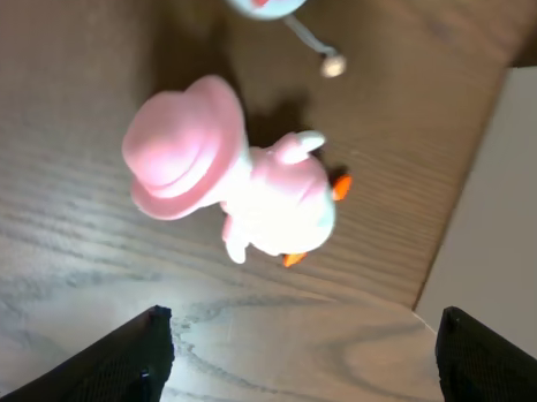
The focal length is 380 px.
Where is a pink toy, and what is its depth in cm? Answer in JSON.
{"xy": [197, 169], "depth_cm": 15.0}
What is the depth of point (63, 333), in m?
0.200
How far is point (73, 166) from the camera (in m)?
0.181
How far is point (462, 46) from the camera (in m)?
0.237
